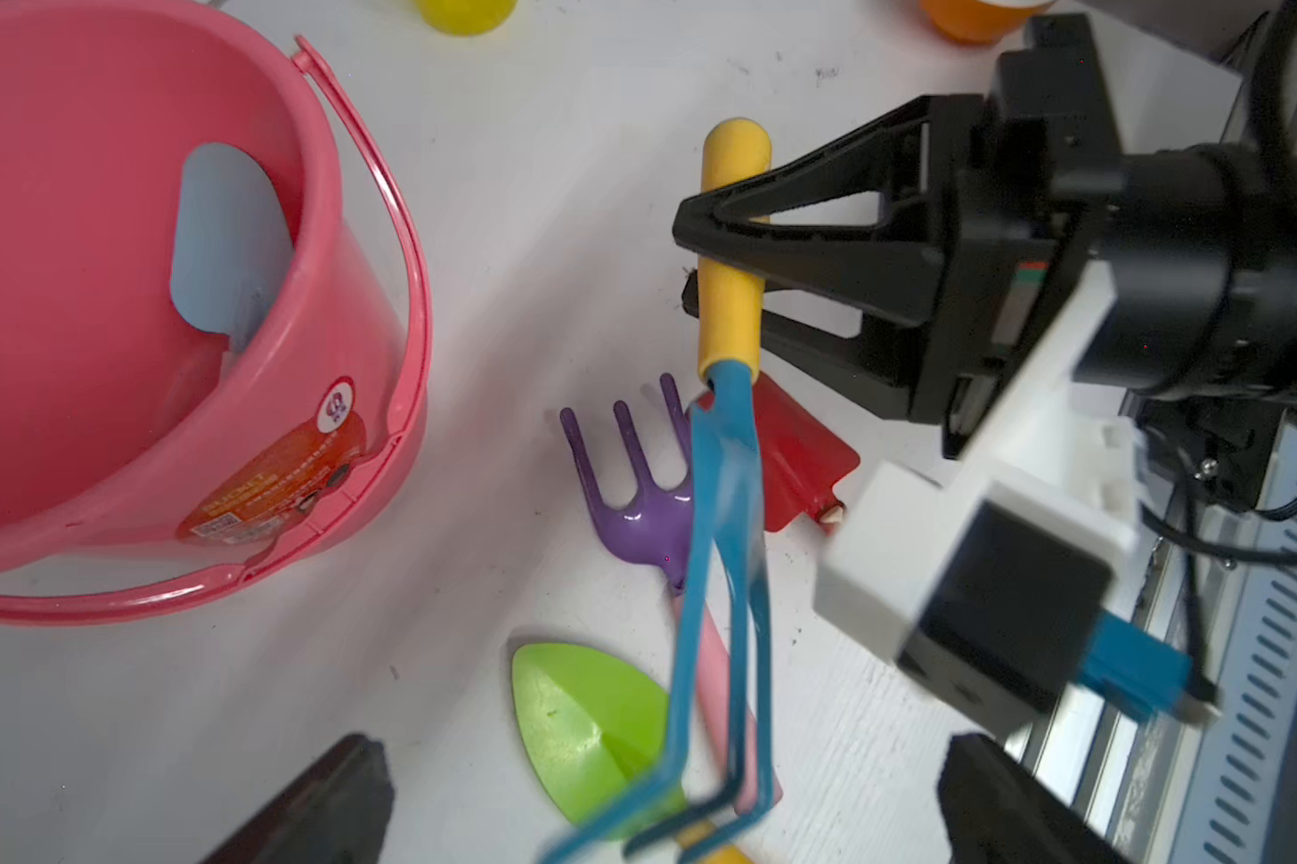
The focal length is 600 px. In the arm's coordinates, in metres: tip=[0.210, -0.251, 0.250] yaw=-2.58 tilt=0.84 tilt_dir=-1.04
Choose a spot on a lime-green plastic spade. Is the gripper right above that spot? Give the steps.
Lime-green plastic spade: at (591, 710)
Spot straight below the gripper: (654, 696)
Error right in the picture ~ -0.033 m
Error up in the picture ~ -0.005 m
Picture right, in the arm's axes = (cos(yaw), sin(yaw)) = (cos(-2.58), sin(-2.58)) = (-0.846, -0.533)
Picture up, in the arm's axes = (-sin(yaw), cos(yaw)) = (0.533, -0.846)
Move = error right * picture right + error up * picture up = -0.033 * (-0.846, -0.533) + (-0.005) * (0.533, -0.846) = (0.025, 0.022) m
Goal = tip + move = (0.210, -0.251) + (0.025, 0.022) = (0.235, -0.229) m
Length of the move = sqrt(0.025**2 + 0.022**2) = 0.033 m
Lined up (within 0.02 m)? 0.033 >= 0.02, so no
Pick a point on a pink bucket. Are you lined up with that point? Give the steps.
Pink bucket: at (38, 420)
Spot straight below the gripper: (654, 696)
Error right in the picture ~ -0.290 m
Error up in the picture ~ 0.115 m
Picture right, in the arm's axes = (cos(yaw), sin(yaw)) = (cos(-2.58), sin(-2.58)) = (-0.846, -0.533)
Picture up, in the arm's axes = (-sin(yaw), cos(yaw)) = (0.533, -0.846)
Move = error right * picture right + error up * picture up = -0.290 * (-0.846, -0.533) + 0.115 * (0.533, -0.846) = (0.307, 0.057) m
Goal = tip + move = (0.210, -0.251) + (0.307, 0.057) = (0.517, -0.194) m
Length of the move = sqrt(0.307**2 + 0.057**2) = 0.312 m
Lined up (within 0.02 m)? 0.312 >= 0.02, so no
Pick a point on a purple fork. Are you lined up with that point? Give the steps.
Purple fork: at (644, 532)
Spot straight below the gripper: (654, 696)
Error right in the picture ~ -0.006 m
Error up in the picture ~ 0.081 m
Picture right, in the arm's axes = (cos(yaw), sin(yaw)) = (cos(-2.58), sin(-2.58)) = (-0.846, -0.533)
Picture up, in the arm's axes = (-sin(yaw), cos(yaw)) = (0.533, -0.846)
Move = error right * picture right + error up * picture up = -0.006 * (-0.846, -0.533) + 0.081 * (0.533, -0.846) = (0.048, -0.065) m
Goal = tip + move = (0.210, -0.251) + (0.048, -0.065) = (0.258, -0.316) m
Length of the move = sqrt(0.048**2 + (-0.065)**2) = 0.081 m
Lined up (within 0.02 m)? 0.081 >= 0.02, so no
